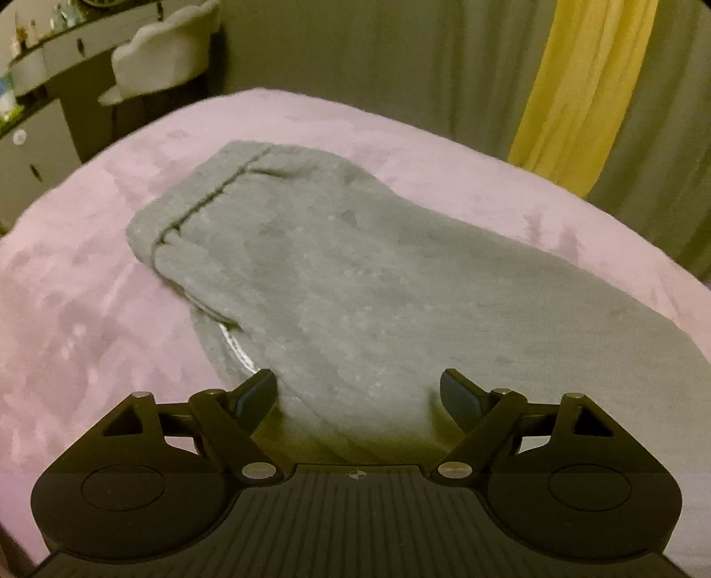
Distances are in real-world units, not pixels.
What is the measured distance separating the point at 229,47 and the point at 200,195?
1.50m

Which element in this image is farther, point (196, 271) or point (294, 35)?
point (294, 35)

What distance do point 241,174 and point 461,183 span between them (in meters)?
0.24

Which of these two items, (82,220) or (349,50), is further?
(349,50)

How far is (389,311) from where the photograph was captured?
0.699 feet

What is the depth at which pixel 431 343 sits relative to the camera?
20.3 cm

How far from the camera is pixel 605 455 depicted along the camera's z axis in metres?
0.05

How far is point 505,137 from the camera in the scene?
3.350 ft

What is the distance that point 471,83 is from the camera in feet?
3.09

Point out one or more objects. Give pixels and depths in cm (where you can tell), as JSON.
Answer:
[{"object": "yellow curtain", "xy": [578, 89], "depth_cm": 77.5}, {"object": "pink plush blanket", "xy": [89, 311], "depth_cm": 19.9}, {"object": "dressing table", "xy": [67, 49]}, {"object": "pink bed", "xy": [89, 289], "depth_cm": 21.1}, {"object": "white tufted chair", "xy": [160, 58], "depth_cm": 85.0}]

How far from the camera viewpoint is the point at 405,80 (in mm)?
1032

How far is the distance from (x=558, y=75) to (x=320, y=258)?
1.13m

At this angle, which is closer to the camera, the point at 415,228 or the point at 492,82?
the point at 415,228

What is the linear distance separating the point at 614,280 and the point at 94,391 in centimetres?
49.2

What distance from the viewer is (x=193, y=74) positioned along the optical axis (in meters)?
1.02

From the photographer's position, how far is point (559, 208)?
0.36 m

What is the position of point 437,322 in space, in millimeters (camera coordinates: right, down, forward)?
(50, 18, 214)

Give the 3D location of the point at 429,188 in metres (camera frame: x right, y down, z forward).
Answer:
(0.073, -0.113, 0.342)
